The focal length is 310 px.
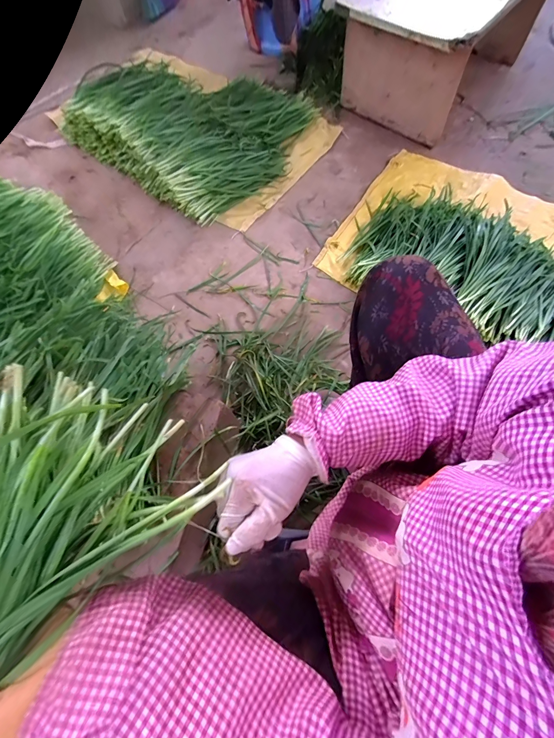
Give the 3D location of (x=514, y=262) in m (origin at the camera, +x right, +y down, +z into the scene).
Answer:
(0.572, -0.258, 0.751)

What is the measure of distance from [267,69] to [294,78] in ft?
0.389

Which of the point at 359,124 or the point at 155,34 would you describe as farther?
the point at 155,34

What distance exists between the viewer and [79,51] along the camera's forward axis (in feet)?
4.249

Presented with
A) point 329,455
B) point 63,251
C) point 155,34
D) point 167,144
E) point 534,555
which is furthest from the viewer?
point 155,34

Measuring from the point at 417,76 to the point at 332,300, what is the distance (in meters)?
0.668

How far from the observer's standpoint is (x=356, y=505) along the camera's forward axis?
36.4 centimetres

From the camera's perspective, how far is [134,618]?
242 millimetres

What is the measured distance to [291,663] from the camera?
275mm

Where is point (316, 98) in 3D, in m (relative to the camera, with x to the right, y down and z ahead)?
(0.139, -0.948, 1.091)

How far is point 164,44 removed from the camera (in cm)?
127.6

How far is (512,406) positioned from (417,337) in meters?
0.174

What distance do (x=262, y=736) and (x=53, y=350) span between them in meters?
0.535

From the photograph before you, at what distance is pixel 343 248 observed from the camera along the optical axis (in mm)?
906

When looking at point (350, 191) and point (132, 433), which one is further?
point (350, 191)

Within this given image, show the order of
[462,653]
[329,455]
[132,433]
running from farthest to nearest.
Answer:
[132,433] > [329,455] > [462,653]

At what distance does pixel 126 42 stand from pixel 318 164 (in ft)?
3.590

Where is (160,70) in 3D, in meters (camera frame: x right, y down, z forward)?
(-0.396, -1.018, 1.062)

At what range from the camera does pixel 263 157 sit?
0.966m

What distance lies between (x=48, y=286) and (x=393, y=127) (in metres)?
1.187

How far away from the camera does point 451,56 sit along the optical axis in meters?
0.775

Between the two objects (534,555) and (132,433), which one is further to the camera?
(132,433)

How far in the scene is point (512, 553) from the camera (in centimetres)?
13.8
